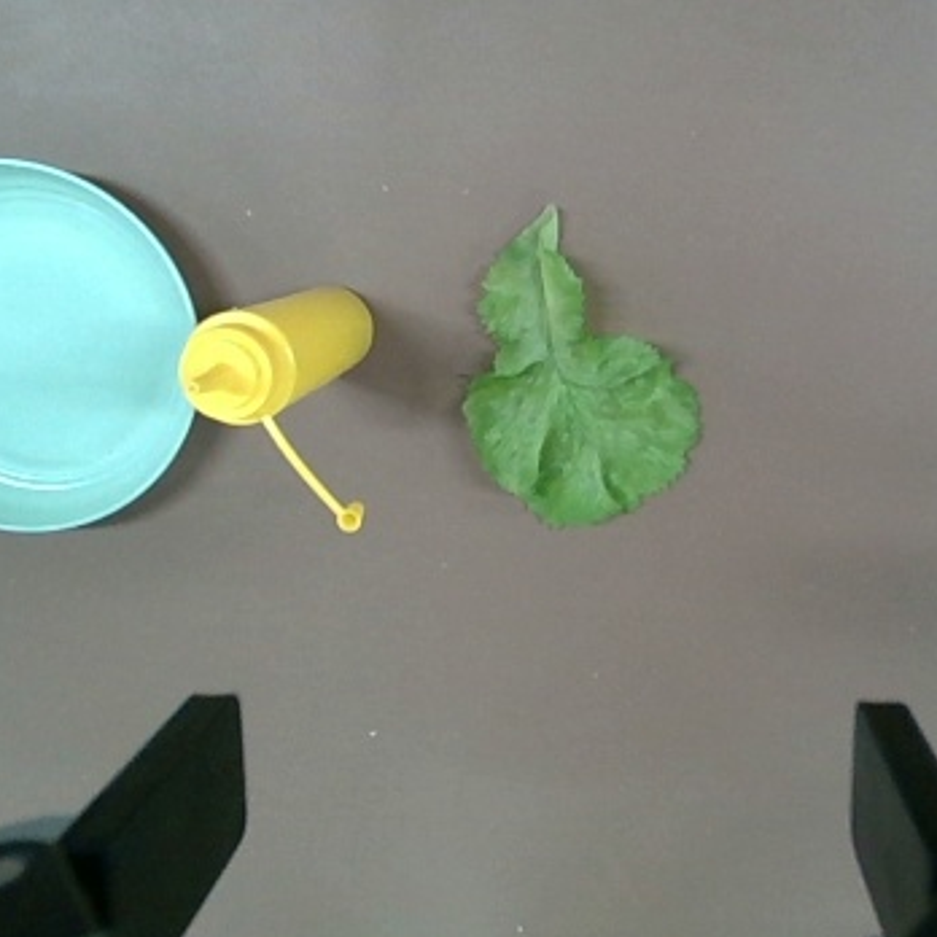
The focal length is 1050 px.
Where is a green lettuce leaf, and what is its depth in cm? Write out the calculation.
Location: (585, 424)
Edge pixels: (483, 288), (642, 498)
Size in the image = √((642 - 483)² + (498 - 288)²) = 263 px
True size ≈ 14.3 cm
Distance = focal length · true size / size in the image = 1050 · 14.3 / 263 = 57.1 cm
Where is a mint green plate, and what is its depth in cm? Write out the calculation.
Location: (6, 308)
Edge pixels: (8, 160), (8, 529)
Size in the image = 529 - 160 = 369 px
True size ≈ 19.7 cm
Distance = focal length · true size / size in the image = 1050 · 19.7 / 369 = 56.1 cm
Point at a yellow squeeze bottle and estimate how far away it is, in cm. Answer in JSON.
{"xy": [251, 362], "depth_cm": 41.4}
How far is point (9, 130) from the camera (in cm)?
54.8
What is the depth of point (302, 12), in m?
0.54
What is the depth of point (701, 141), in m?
0.55
